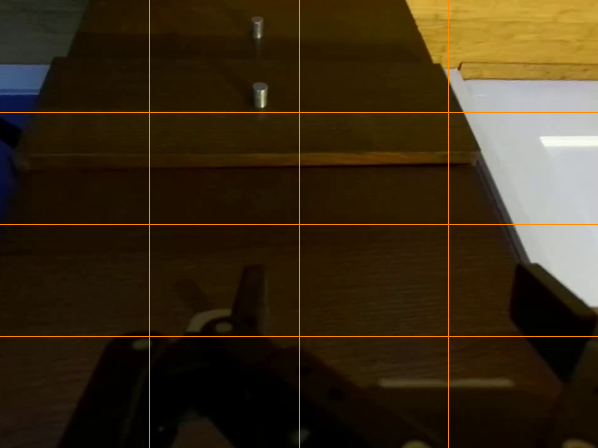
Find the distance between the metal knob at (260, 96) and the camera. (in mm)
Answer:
375 millimeters.
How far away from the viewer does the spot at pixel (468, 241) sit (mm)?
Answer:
321 millimeters.
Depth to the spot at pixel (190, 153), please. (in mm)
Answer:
341 millimeters.
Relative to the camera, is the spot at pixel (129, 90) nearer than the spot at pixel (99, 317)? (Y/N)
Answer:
N.
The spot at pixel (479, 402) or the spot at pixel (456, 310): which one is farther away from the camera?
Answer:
The spot at pixel (456, 310).
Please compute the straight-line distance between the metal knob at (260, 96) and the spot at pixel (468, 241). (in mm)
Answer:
199 millimeters.
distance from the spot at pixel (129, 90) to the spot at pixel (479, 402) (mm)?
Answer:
369 millimeters.
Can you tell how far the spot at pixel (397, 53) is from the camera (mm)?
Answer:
437 millimeters.
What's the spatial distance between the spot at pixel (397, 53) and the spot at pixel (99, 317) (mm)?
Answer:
347 millimeters.
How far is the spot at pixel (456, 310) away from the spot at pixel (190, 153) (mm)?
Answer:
216 millimeters.
